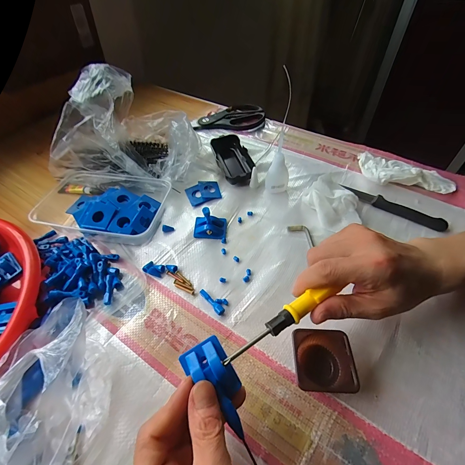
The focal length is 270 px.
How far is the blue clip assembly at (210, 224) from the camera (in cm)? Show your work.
Edge pixels: (207, 207), (207, 238)
True size ~ 4.3 cm
Size in pixels = 238 - 207 = 31 px
Distance = focal length * true size / size in pixels = 270 * 4.3 / 31 = 37.5 cm
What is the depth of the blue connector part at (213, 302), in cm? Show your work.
Edge pixels: (201, 289), (223, 314)
True size ~ 3.8 cm
Size in pixels = sqrt((223 - 201)**2 + (314 - 289)**2) = 33 px
Distance = focal length * true size / size in pixels = 270 * 3.8 / 33 = 31.1 cm
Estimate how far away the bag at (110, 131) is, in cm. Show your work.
Edge pixels: (50, 144), (200, 143)
True size ~ 24.0 cm
Size in pixels = sqrt((200 - 50)**2 + (144 - 143)**2) = 150 px
Distance = focal length * true size / size in pixels = 270 * 24.0 / 150 = 43.2 cm
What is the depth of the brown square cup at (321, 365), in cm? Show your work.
Edge pixels: (294, 364), (355, 364)
True size ~ 5.8 cm
Size in pixels = 355 - 294 = 61 px
Distance = focal length * true size / size in pixels = 270 * 5.8 / 61 = 25.7 cm
